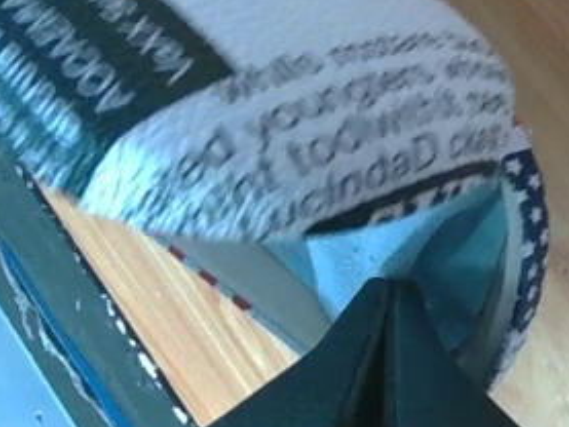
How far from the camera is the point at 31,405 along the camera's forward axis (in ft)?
1.668

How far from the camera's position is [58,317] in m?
0.413

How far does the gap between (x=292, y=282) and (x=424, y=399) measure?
7.3 centimetres

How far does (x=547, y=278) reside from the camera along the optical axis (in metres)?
0.162

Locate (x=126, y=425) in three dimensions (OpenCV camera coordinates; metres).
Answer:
(-0.066, 0.092, 0.401)

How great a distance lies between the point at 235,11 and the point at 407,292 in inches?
2.20

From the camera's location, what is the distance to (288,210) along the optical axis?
85 millimetres

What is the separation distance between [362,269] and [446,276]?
0.057 feet

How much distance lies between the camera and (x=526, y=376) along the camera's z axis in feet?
0.586

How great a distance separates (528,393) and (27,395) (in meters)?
0.377

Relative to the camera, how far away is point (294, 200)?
0.280 feet

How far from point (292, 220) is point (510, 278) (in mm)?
49

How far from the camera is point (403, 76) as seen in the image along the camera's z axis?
9.6cm

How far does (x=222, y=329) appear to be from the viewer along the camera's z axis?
0.286m

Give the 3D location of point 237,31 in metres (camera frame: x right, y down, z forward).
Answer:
(-0.004, -0.018, 0.091)

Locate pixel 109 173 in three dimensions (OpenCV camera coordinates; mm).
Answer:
(-15, -4, 81)

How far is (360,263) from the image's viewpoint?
144mm

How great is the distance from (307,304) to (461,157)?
6.9cm
